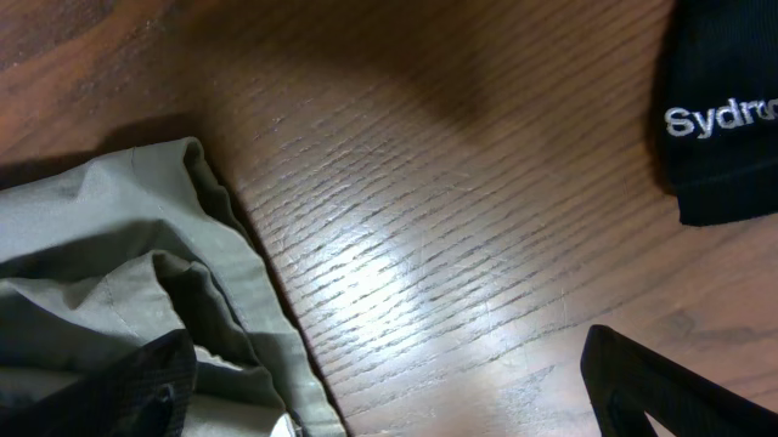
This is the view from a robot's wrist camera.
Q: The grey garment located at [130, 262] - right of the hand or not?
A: no
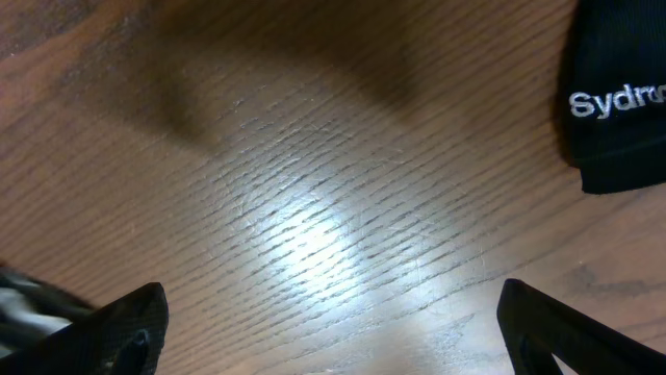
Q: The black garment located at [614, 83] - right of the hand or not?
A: yes
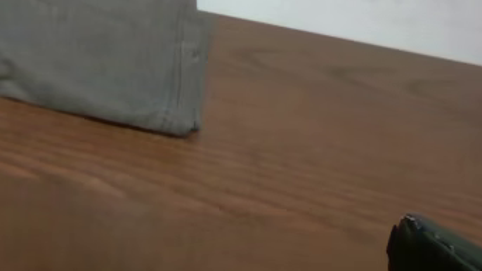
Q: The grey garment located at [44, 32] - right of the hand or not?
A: no
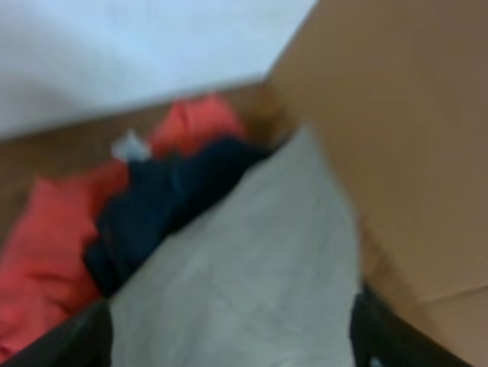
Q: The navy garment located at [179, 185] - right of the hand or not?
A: no
